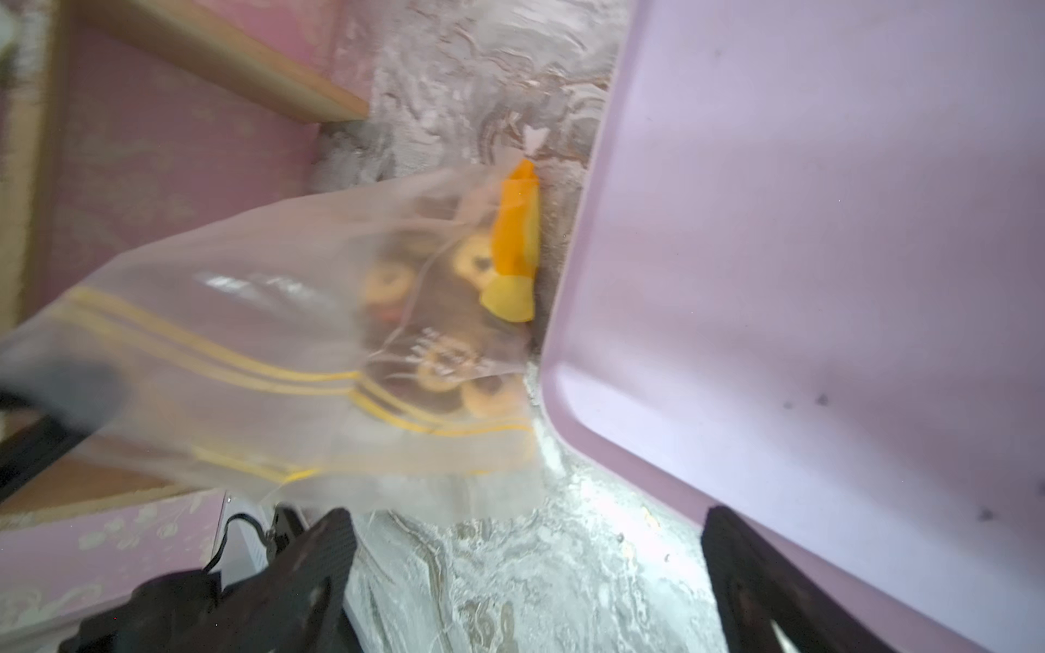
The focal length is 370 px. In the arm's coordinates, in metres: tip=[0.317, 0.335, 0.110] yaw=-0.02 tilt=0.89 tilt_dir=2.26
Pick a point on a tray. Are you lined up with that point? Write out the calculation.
Tray: pixel (819, 256)
Where the gripper would land if lowered vertically: (652, 470)
Error right in the image ≈ 0.066 m
Error up in the image ≈ 0.080 m
Image right, in the arm's axes = (cos(yaw), sin(yaw)) = (cos(-0.02), sin(-0.02)) = (1.000, -0.020)
Image up, in the arm's axes = (-sin(yaw), cos(yaw)) = (0.020, 1.000)
Move = error right × image right + error up × image up = 0.066 × (1.000, -0.020) + 0.080 × (0.020, 1.000) = (0.068, 0.079) m
Goal = tip + move = (0.317, 0.335) + (0.068, 0.079) = (0.385, 0.414) m
Distance to move = √(0.068² + 0.079²) = 0.104 m
Lined up (within 0.02 m)? 0.104 ≥ 0.02, so no
